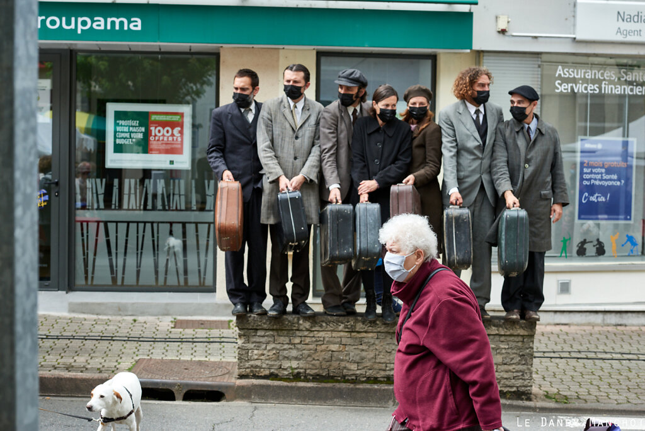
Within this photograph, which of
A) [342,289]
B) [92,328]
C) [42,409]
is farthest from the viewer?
[92,328]

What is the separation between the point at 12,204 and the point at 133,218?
8713 mm

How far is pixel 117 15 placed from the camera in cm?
898

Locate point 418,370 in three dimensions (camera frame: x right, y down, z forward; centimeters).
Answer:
(46, 73, 337)

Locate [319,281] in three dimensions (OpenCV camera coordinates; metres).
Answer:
(-0.05, 0.91, 9.78)

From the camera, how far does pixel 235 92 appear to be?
6594 millimetres

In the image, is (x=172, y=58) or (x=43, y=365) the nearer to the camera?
(x=43, y=365)

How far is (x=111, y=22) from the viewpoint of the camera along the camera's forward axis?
8992 millimetres

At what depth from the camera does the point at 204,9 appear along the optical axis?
9078 mm

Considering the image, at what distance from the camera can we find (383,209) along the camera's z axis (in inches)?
257

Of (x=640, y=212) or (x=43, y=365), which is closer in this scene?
(x=43, y=365)

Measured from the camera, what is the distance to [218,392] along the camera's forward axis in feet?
22.0

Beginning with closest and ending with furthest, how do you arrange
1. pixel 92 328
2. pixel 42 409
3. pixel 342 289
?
pixel 42 409, pixel 342 289, pixel 92 328

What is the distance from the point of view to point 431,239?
3.64m

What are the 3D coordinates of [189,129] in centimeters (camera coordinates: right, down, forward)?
(-187, -121, 998)

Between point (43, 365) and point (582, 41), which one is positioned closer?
point (43, 365)

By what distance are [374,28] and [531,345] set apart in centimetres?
464

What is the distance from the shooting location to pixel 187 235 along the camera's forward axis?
396 inches

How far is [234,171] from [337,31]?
348 cm

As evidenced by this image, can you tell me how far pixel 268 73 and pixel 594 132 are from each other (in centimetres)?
466

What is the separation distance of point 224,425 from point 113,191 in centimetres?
507

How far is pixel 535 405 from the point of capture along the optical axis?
6.48m

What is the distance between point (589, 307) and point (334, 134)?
5339 mm
